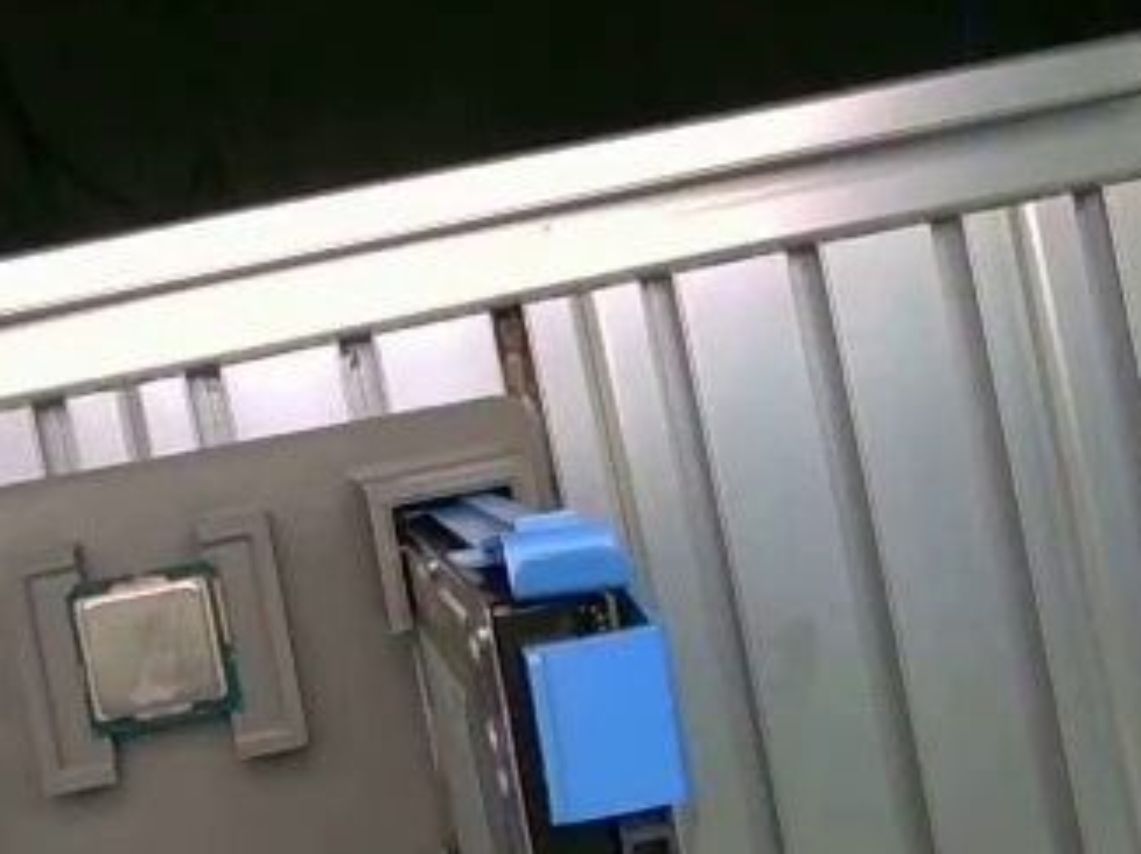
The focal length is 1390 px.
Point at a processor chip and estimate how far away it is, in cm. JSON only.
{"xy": [152, 631], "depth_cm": 33.3}
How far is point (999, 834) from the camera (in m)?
0.365
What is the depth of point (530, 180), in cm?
35.7
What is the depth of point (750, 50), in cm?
119.9
